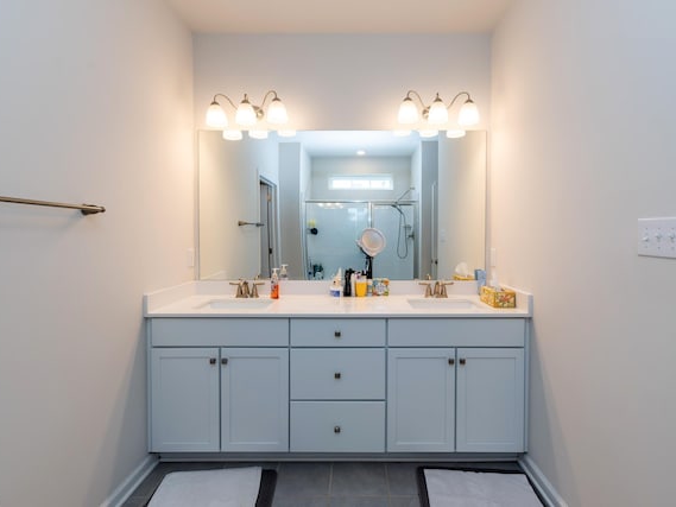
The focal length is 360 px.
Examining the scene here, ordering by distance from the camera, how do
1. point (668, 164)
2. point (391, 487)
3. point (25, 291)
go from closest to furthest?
point (668, 164) → point (25, 291) → point (391, 487)

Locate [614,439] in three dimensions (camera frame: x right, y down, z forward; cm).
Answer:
(95, 64, 121)

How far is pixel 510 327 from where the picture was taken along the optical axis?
1.83m

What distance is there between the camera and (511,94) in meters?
2.03

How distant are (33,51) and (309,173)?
4.78ft

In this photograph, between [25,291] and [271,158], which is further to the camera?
[271,158]

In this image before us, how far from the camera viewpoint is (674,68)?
3.14 feet

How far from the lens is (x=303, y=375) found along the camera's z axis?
1.88m

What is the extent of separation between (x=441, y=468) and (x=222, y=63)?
8.92ft

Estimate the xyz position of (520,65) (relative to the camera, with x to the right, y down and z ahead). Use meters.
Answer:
(0.98, -1.01, 1.90)

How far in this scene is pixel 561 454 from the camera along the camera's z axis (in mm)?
1535

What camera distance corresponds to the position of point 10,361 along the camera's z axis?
3.81ft

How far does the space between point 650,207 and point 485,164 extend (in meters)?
1.37

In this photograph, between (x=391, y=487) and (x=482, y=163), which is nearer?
(x=391, y=487)

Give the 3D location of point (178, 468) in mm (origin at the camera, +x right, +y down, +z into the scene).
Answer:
(-827, 1123, 1926)

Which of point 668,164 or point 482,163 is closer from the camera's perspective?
point 668,164

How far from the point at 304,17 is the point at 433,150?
112 centimetres

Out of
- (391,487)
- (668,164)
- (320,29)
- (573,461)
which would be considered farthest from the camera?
(320,29)

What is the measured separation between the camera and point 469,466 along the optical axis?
1.88 m

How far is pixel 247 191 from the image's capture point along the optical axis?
8.11 feet

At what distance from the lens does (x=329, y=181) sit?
2.44 m

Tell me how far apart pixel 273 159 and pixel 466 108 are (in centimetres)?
128

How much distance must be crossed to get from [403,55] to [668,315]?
2.05 meters
